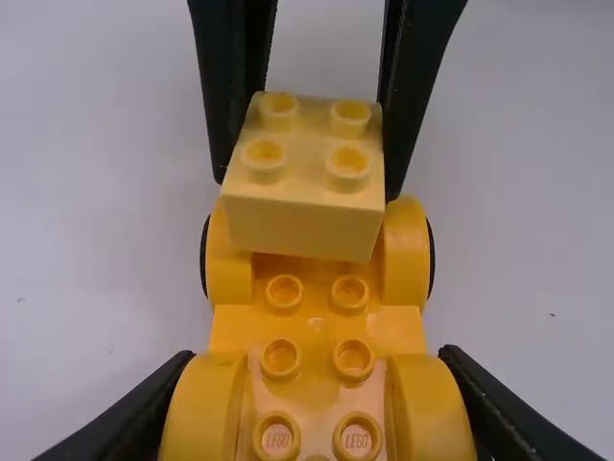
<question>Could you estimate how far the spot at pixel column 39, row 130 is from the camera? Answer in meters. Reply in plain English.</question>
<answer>From the viewpoint of this photo, the spot at pixel column 39, row 130 is 0.162 meters away.</answer>
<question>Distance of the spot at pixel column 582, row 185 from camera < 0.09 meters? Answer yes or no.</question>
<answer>No</answer>
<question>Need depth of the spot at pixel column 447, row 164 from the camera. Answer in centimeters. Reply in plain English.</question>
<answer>Measured from the camera, the spot at pixel column 447, row 164 is 15.4 centimeters away.</answer>
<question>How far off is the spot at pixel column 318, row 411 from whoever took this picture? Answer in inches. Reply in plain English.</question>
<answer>The distance between the lens and the spot at pixel column 318, row 411 is 3.1 inches.</answer>
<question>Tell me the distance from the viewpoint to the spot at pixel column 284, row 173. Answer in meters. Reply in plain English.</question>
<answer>The estimated depth of the spot at pixel column 284, row 173 from the camera is 0.076 meters.</answer>
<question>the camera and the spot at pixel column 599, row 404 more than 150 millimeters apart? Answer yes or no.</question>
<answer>No</answer>
